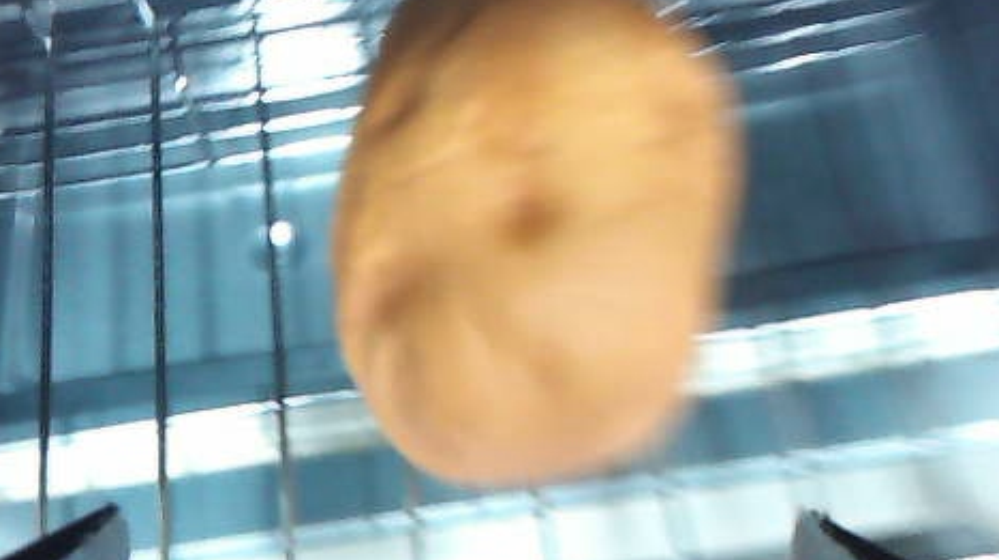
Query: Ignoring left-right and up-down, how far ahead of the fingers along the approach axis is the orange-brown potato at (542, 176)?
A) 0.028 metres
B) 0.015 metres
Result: B
